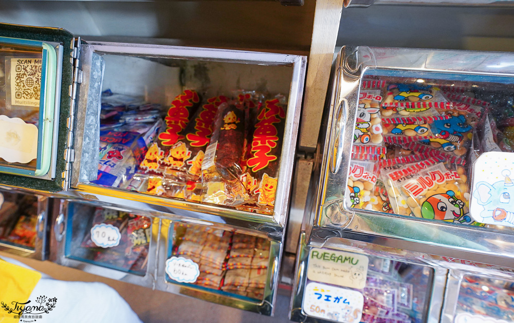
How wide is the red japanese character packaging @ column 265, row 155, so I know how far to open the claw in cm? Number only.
4.7
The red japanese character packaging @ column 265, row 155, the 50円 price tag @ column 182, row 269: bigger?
red japanese character packaging
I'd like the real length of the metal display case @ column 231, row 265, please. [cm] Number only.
21.4
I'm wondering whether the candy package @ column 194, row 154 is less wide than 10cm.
Yes.
